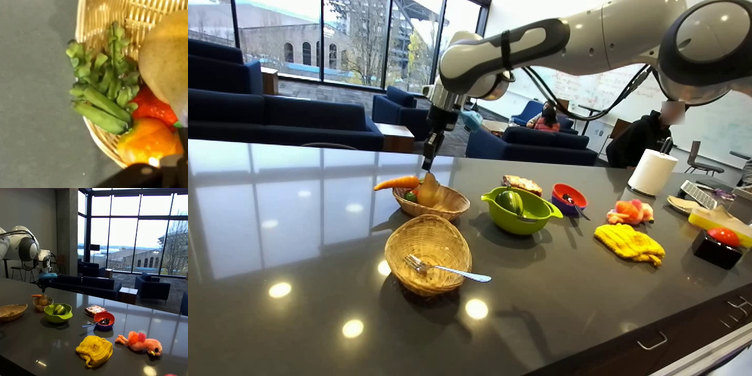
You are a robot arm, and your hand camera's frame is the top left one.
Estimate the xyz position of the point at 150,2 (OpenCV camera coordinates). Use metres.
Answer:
(0.045, -0.071, 0.255)

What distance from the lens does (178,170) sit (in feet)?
0.389

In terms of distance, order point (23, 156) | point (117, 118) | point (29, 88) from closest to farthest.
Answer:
point (117, 118) → point (29, 88) → point (23, 156)

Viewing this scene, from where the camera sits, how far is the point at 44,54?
0.952ft

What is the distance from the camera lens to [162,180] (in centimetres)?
11.8

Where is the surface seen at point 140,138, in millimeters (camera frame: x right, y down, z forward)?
(32, 31, 221)

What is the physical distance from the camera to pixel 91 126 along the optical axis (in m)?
0.241

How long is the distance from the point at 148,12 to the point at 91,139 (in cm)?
13.4

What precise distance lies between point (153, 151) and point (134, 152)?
0.51 inches

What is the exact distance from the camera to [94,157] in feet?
1.080

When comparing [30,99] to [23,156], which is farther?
[23,156]

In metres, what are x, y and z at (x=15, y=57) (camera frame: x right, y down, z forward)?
(-0.066, -0.031, 0.294)

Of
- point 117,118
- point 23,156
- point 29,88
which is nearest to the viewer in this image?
point 117,118

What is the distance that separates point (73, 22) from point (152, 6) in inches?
2.61

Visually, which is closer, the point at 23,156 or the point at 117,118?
the point at 117,118

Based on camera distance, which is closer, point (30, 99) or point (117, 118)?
point (117, 118)

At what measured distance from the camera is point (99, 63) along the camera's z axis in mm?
221

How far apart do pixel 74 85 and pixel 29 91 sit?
0.097 metres

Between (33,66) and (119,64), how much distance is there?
0.094 meters

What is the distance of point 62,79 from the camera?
29.8cm

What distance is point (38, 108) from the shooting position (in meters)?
0.312

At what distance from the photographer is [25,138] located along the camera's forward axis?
1.071 feet

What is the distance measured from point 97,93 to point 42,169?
15.3 centimetres
